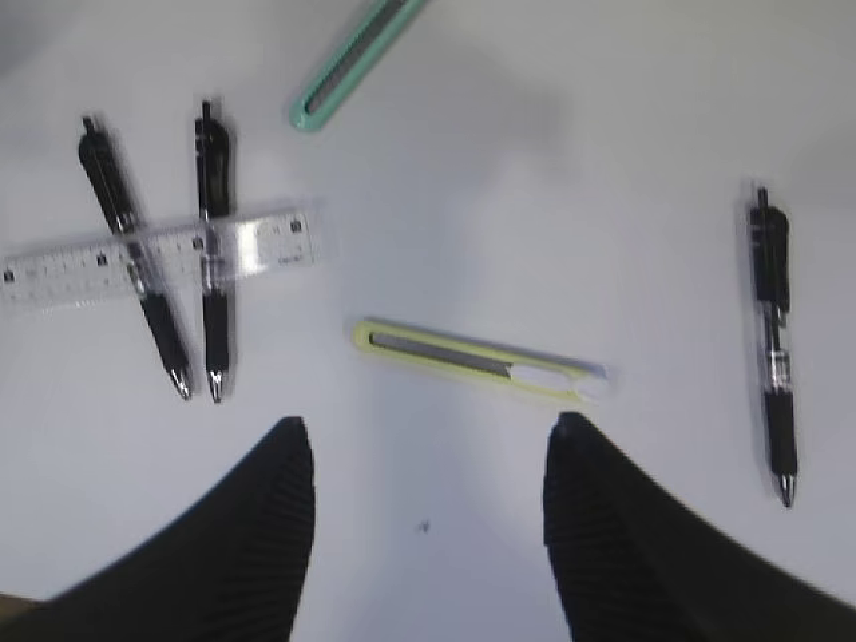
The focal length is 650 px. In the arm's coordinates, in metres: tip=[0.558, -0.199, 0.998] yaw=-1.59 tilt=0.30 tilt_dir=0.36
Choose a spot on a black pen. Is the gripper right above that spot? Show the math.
Black pen: at (768, 221)
Going straight down, the gripper lands at: (462, 284)
Error right in the image ≈ 0.139 m
Error up in the image ≈ 0.032 m
Image right, in the arm's axes = (cos(yaw), sin(yaw)) = (cos(-1.59), sin(-1.59)) = (-0.019, -1.000)
Image up, in the arm's axes = (-sin(yaw), cos(yaw)) = (1.000, -0.019)
Move = error right × image right + error up × image up = 0.139 × (-0.019, -1.000) + 0.032 × (1.000, -0.019) = (0.029, -0.140) m
Goal = tip + move = (0.558, -0.199) + (0.029, -0.140) = (0.587, -0.339) m
Length of the move = √(0.029² + (-0.140)²) = 0.143 m
Lined up (within 0.02 m)? 0.143 ≥ 0.02, so no
